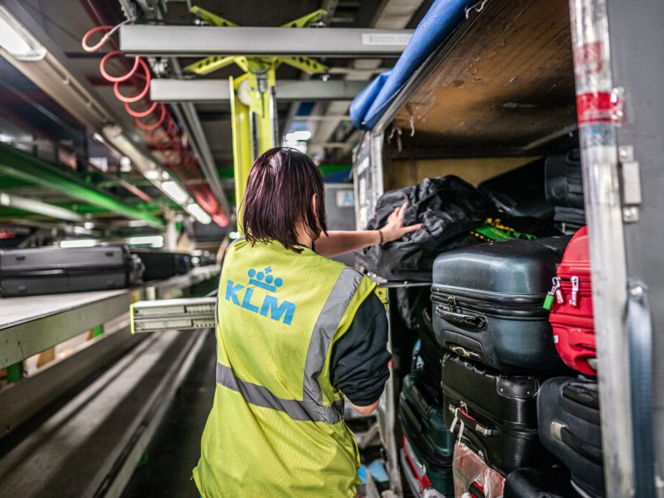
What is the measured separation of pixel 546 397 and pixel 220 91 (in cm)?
289

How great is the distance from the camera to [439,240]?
1917 millimetres

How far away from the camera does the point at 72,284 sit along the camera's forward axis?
9.96ft

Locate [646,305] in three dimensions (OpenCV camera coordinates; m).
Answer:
(0.62, 0.11, 0.81)

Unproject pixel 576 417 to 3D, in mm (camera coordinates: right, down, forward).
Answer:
(648, 447, 1082)

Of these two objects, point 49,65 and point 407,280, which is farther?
point 49,65

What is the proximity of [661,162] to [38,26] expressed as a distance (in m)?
3.27

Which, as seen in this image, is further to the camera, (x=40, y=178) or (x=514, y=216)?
(x=40, y=178)

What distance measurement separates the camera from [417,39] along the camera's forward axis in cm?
160

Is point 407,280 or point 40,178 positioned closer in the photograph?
point 407,280

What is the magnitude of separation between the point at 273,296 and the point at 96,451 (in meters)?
2.78

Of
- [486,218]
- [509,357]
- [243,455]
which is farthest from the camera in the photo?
[486,218]

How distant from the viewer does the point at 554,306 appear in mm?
1167

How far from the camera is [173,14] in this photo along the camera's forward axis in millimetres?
2878

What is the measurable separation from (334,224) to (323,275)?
2841 millimetres

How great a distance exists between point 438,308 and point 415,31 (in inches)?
44.9

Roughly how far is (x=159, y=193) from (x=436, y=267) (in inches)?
389

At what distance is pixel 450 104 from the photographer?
2.23 meters

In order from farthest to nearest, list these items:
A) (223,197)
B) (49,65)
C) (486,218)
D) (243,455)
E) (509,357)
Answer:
1. (223,197)
2. (49,65)
3. (486,218)
4. (509,357)
5. (243,455)

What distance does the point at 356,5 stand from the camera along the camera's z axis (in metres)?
3.06

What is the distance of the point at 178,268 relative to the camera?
5.94 metres

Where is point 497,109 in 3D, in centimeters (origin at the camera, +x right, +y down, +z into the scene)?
(92, -78, 227)

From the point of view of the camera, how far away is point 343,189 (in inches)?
158
